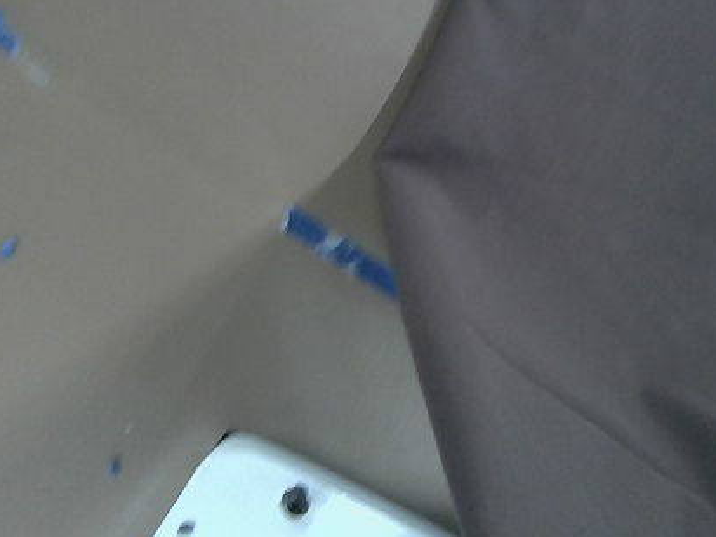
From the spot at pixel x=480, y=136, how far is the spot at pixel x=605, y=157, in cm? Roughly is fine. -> 6 cm
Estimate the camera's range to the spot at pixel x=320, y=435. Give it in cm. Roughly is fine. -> 35 cm
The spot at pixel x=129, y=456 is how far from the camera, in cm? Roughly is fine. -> 34 cm
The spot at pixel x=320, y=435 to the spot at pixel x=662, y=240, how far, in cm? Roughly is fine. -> 18 cm
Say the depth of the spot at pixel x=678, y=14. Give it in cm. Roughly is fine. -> 33 cm
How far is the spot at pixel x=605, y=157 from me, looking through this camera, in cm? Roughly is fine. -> 34 cm
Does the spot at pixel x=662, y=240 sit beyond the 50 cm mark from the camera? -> no
